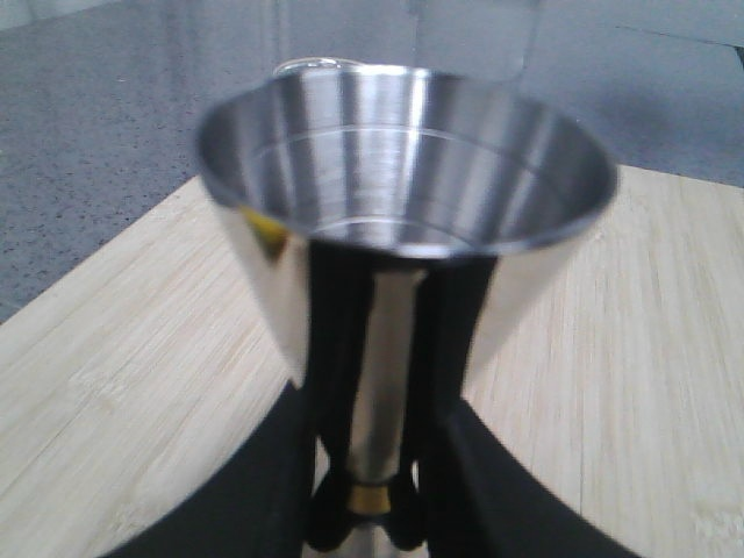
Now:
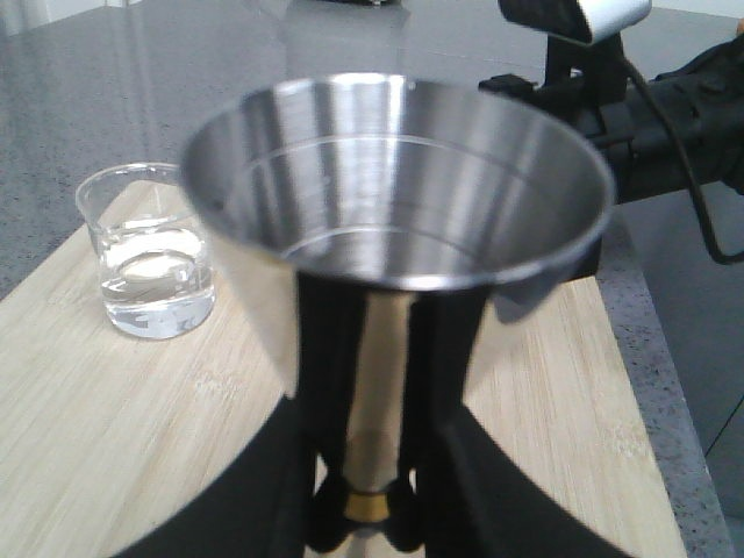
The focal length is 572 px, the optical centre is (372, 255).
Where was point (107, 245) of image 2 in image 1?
hidden
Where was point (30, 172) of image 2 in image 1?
[199, 94]
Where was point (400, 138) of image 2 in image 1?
moved
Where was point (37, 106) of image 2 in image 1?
[202, 43]
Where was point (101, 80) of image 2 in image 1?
[257, 26]
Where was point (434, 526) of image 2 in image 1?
on the gripper
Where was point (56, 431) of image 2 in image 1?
[240, 285]
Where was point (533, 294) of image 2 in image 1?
on the gripper
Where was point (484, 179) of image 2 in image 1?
moved
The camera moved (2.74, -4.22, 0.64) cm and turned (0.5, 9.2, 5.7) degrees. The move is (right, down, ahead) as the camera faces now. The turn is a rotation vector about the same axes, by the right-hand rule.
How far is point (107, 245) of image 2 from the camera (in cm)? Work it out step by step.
Same point in image 1: hidden, so can't triangulate
Estimated depth ≈ 24.1 cm
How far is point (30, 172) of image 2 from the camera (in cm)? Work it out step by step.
Same point in image 1: (199, 94)
Lens distortion: small
Without the rotation = (199, 94) rotated by (-0.5, -9.2, -5.7) degrees = (77, 113)
Disparity in y = 113 − 172 = -59 px
Pixels from centre = 113 − 255 = -142 px
Depth = (focal length × move down − pixels from centre × move ahead) ÷ disparity = (572 × (-4.22) − (-142) × 0.64) ÷ (-59) = (-2413.84 − (-90.88)) ÷ (-59) = -2322.96 ÷ (-59) = 39.4 cm
